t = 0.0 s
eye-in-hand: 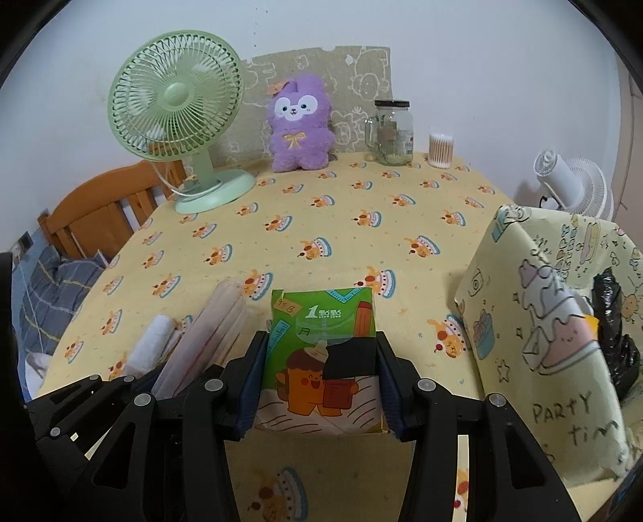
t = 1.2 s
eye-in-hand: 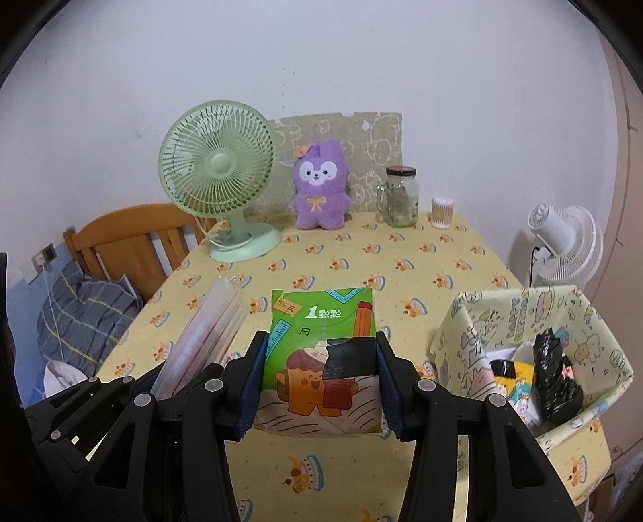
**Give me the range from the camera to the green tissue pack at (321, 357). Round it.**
10 cm

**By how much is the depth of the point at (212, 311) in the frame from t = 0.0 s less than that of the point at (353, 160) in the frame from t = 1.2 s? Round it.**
45 cm

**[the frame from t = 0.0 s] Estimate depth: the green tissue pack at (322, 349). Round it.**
10 cm

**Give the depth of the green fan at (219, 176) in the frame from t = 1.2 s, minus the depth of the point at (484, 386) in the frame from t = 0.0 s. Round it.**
24 cm

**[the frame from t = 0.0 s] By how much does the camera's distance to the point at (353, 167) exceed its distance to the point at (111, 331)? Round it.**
26 cm

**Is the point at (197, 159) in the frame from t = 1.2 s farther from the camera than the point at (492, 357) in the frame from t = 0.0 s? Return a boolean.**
True

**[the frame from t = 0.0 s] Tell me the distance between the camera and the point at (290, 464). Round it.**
12 cm

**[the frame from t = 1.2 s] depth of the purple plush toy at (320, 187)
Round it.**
54 cm

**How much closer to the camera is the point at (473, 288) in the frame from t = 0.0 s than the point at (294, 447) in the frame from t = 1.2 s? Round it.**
4 cm

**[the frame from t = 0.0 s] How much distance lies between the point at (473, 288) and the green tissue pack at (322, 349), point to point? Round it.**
12 cm

